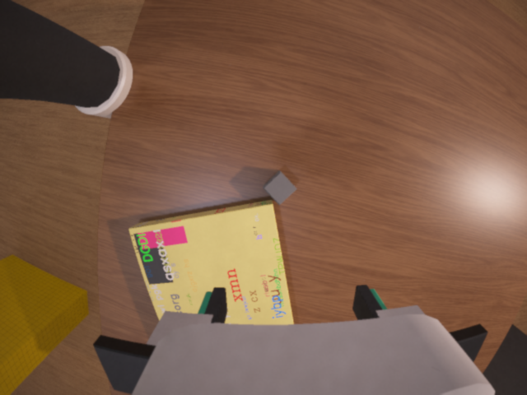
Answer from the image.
Looking at this frame, how far are the fingertips from the cube at pixel <279, 188> in cm?
18.0 cm

Looking at this frame, how far are the fingertips from the box at pixel <216, 260> in cm?
19.7 cm

Looking at this frame, how far are the fingertips from the spot at <306, 239> in cm?
21.1 cm

